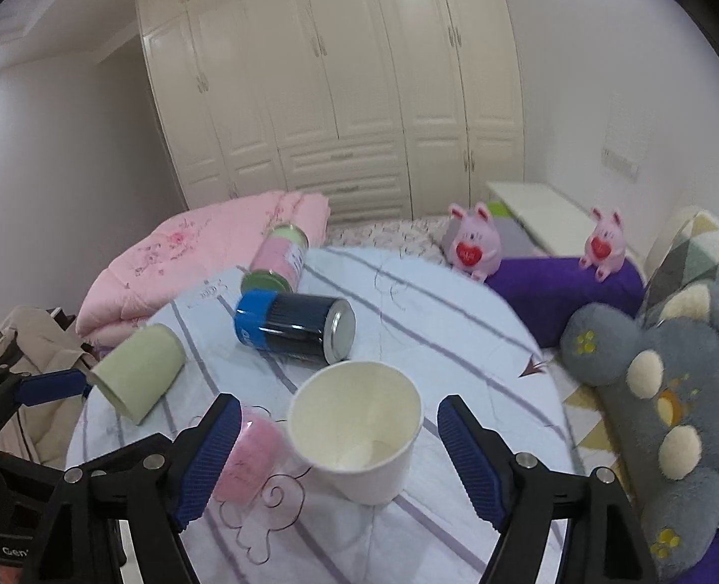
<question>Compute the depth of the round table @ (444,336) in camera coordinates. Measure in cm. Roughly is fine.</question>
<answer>Roughly 30 cm.</answer>
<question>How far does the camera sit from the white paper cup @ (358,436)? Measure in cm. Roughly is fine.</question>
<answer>The camera is 20 cm from the white paper cup @ (358,436).</answer>
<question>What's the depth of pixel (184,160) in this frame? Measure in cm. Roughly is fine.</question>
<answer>180 cm or so.</answer>
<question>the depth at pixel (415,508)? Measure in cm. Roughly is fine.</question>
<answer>Somewhere near 17 cm.</answer>
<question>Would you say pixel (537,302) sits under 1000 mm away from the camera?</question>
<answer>yes</answer>
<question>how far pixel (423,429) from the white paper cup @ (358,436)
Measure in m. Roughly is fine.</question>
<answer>Roughly 0.05 m.</answer>
